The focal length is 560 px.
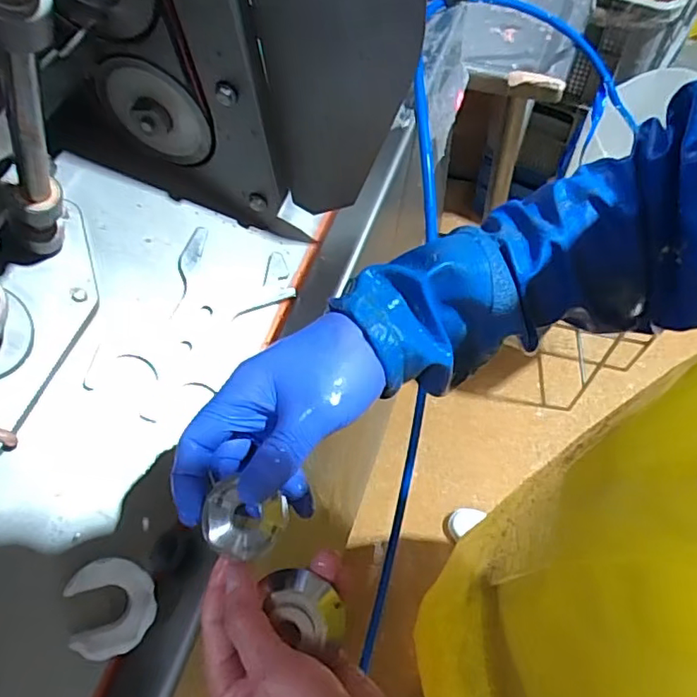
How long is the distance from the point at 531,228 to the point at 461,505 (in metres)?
1.144

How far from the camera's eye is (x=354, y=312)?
330mm

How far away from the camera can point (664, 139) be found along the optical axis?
1.145 feet

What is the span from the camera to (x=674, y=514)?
0.250m

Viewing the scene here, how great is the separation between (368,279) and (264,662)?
21.8 cm

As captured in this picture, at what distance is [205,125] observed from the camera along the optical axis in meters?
0.489

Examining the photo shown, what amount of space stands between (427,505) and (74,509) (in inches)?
41.87

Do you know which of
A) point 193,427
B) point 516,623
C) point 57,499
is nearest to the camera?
point 193,427

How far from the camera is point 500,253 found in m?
0.351

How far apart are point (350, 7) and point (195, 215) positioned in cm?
24.4

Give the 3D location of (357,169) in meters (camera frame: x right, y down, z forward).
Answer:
(0.008, -0.158, 0.496)

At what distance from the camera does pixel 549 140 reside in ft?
4.722

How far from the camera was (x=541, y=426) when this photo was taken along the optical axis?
147.9 cm

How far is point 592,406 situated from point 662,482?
52.55 inches

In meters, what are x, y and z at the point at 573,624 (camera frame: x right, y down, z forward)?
(0.121, 0.149, 0.303)

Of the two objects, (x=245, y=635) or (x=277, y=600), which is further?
(x=277, y=600)

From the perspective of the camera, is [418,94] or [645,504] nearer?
[645,504]

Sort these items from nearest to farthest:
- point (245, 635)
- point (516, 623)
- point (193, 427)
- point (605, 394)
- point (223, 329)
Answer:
point (245, 635) < point (193, 427) < point (516, 623) < point (223, 329) < point (605, 394)

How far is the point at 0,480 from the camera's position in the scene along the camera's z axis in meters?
0.422

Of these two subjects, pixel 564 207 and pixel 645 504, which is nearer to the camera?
pixel 645 504

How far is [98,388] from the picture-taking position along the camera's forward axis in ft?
1.549

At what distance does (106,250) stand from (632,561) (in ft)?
1.526

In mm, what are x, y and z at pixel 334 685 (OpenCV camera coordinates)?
(-7, 180, 300)
